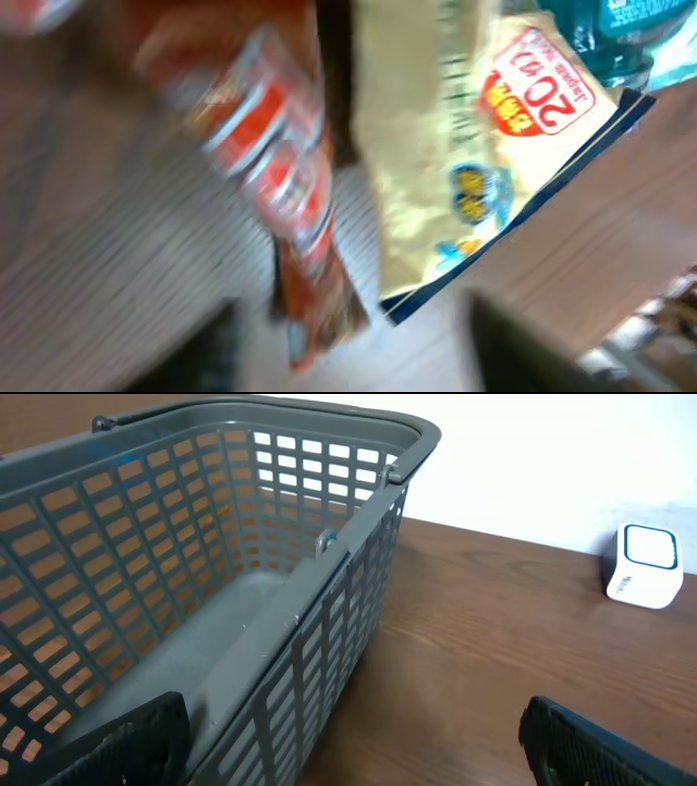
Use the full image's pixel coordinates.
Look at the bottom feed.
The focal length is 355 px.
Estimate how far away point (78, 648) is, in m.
0.329
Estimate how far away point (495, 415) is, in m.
0.593
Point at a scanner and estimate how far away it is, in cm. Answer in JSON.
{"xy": [645, 566], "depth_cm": 52.9}
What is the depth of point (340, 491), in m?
0.441
